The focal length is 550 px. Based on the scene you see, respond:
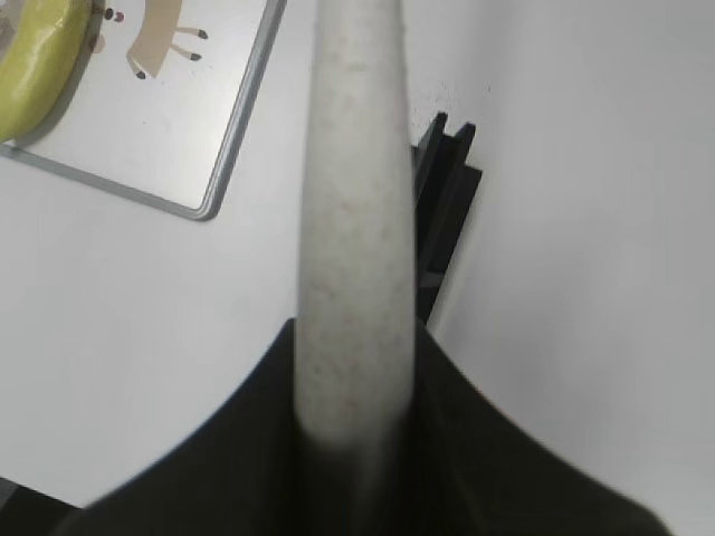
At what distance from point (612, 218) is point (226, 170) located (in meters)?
0.265

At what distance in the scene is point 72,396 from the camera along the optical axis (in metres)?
0.387

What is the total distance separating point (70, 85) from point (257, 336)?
21.2 centimetres

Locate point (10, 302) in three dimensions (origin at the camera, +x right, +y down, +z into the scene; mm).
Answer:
(-243, 38, 385)

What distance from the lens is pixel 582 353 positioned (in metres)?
0.380

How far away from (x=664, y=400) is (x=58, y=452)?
42.3 centimetres

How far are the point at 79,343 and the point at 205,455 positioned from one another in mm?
362

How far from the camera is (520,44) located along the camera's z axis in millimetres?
371

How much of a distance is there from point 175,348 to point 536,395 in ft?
0.830

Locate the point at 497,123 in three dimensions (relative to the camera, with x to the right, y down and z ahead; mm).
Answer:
(94, -84, 374)

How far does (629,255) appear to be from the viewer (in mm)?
376

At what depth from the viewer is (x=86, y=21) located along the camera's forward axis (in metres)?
0.360

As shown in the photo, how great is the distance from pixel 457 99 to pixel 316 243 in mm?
312

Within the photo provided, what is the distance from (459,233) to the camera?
0.376 meters

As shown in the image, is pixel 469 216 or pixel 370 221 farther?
pixel 469 216

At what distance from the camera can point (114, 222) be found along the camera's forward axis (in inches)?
15.02

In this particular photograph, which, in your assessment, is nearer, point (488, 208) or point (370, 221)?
point (370, 221)

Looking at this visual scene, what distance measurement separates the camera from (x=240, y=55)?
1.213 ft

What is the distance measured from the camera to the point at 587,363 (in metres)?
0.380

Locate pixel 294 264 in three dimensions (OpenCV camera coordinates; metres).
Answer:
(-0.046, 0.012, 0.381)
